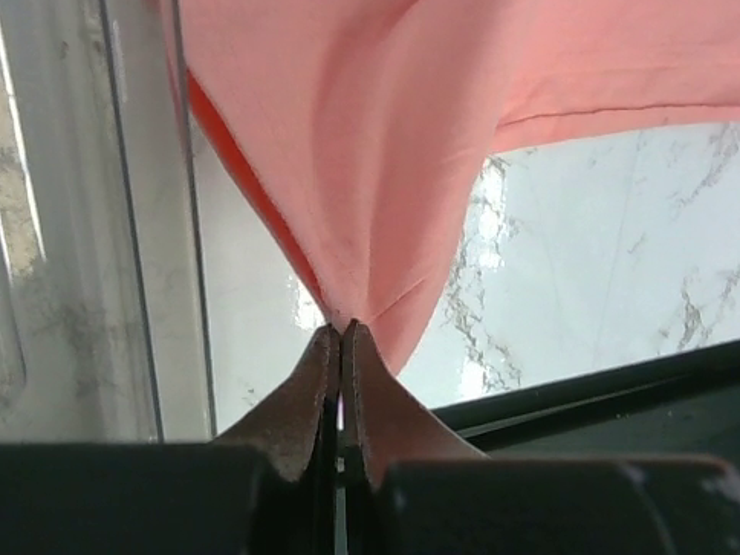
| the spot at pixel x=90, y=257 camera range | 21.8 centimeters. |
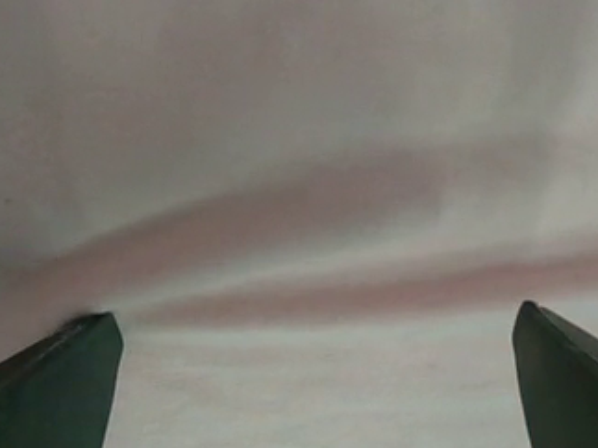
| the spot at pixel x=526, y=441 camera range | 23.2 centimeters. |
